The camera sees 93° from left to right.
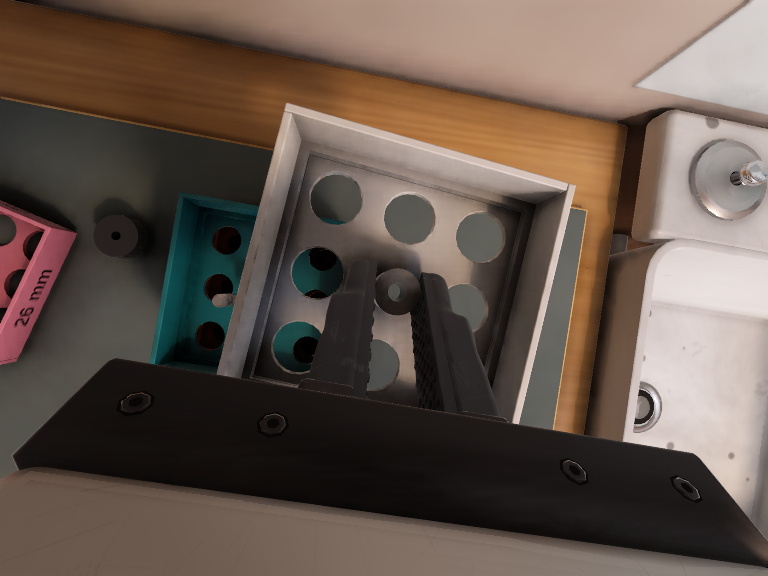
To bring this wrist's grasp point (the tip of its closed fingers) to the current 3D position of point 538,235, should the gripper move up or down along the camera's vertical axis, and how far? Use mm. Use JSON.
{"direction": "up", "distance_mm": 22}

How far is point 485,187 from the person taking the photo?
0.156 meters

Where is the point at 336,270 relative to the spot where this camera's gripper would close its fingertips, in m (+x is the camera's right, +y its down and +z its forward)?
(-0.038, -0.012, 0.105)

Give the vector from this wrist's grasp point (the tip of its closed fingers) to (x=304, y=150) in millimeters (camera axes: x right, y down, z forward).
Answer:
(-38, -57, 0)

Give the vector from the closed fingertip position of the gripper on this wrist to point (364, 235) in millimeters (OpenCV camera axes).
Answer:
(-13, -23, 7)

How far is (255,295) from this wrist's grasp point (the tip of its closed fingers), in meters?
0.056

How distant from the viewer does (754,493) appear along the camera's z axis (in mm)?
655

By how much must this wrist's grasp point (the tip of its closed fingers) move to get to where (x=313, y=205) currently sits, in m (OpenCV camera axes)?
(-0.065, -0.071, 0.161)

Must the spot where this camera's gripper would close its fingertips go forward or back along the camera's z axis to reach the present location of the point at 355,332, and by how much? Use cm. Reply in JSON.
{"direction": "back", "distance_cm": 5.0}

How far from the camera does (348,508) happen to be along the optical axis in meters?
0.049

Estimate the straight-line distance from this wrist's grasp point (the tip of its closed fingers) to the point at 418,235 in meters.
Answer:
0.177

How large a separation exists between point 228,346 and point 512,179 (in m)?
0.122

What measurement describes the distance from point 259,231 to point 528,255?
0.361 feet

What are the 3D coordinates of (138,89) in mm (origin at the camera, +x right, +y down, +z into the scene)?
(-210, -170, 310)

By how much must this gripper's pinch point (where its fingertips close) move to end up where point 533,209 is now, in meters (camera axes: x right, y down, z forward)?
(0.062, -0.034, 0.008)

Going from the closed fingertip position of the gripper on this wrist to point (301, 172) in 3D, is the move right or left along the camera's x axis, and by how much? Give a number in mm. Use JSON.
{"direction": "left", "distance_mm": 39}

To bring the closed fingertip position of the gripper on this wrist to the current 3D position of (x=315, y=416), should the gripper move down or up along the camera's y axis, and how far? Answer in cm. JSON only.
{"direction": "down", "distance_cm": 2.1}

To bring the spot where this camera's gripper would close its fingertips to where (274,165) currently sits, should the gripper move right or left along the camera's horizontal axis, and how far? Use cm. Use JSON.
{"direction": "left", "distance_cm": 4.3}

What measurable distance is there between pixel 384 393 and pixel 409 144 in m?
0.103

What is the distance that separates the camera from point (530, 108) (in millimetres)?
340
